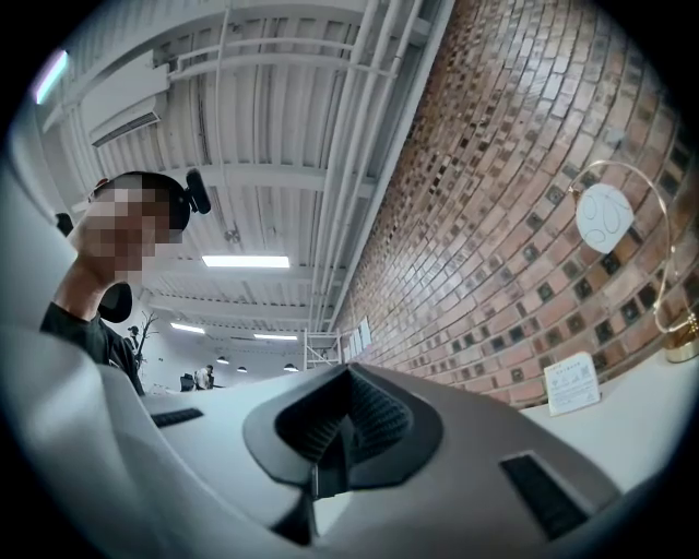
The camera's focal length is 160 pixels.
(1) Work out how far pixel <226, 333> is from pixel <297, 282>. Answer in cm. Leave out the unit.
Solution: 380.4
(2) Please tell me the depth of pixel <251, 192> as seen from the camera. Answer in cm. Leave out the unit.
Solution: 174.1
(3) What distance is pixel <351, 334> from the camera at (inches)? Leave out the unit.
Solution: 84.4
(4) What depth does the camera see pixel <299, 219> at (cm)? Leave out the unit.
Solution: 216.1
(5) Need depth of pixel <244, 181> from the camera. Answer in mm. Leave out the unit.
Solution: 1469
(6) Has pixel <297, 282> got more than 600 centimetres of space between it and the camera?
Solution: no
